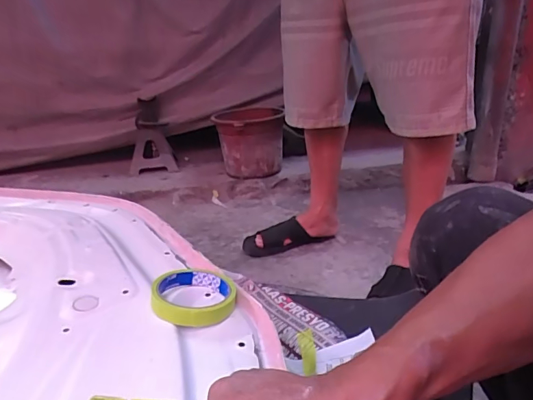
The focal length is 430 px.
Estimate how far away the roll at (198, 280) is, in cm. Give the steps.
Edges: (150, 297), (236, 297)
True size ≈ 9.5 cm
Size in the image = 236 − 150 = 86 px
Distance = focal length × true size / size in the image = 430 × 9.5 / 86 = 47.5 cm
